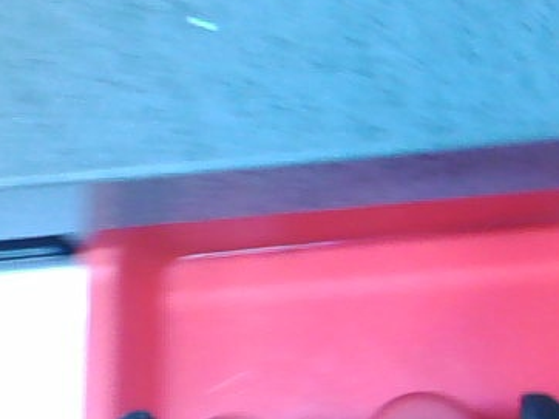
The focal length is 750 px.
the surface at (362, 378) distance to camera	294 millimeters
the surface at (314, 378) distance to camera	298 millimeters
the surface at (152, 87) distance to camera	253 millimeters
